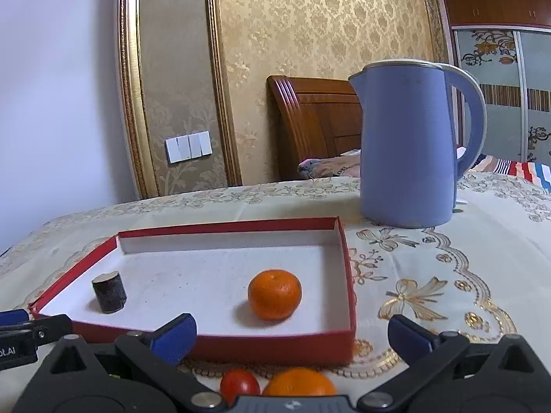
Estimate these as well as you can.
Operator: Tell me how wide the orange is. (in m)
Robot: 0.043
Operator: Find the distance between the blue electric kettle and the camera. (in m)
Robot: 0.341
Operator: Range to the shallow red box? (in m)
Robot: 0.176
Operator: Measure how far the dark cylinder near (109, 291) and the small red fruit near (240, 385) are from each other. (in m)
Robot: 0.187
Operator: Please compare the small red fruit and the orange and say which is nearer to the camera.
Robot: small red fruit
